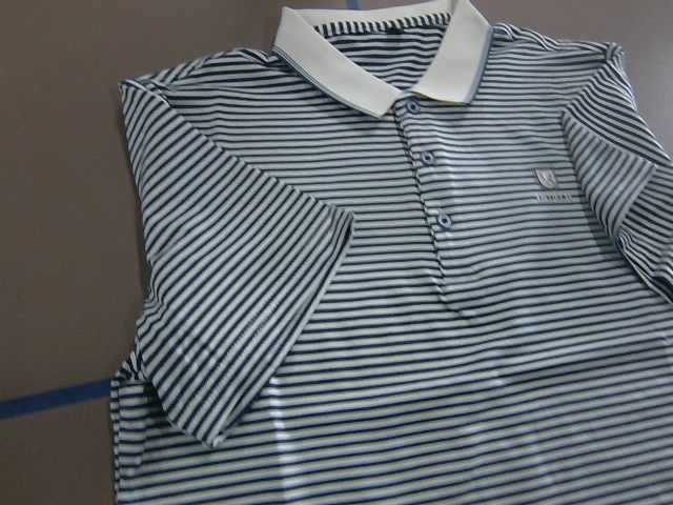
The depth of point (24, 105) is 13.0 inches.
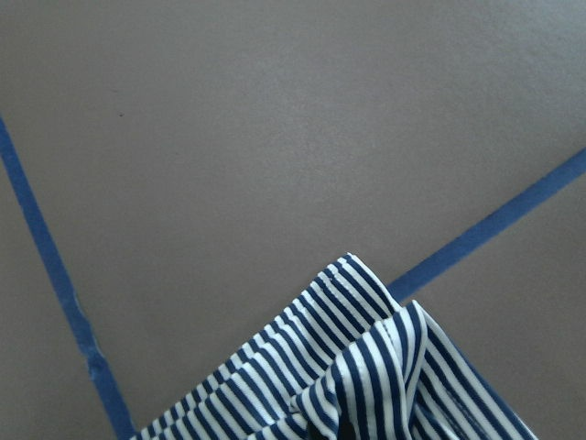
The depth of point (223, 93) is 10.5 inches.
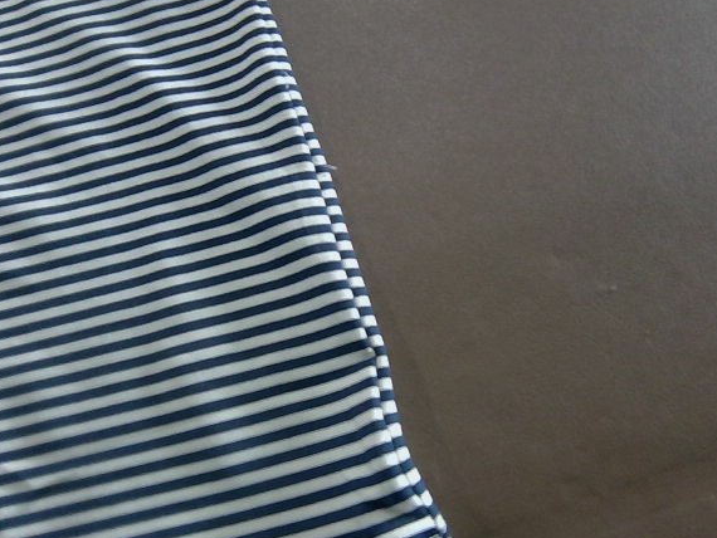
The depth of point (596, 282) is 6.9 inches.
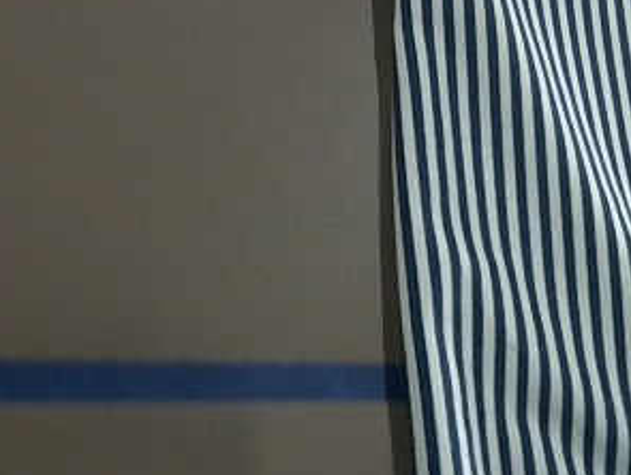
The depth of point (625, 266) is 10.6 inches.
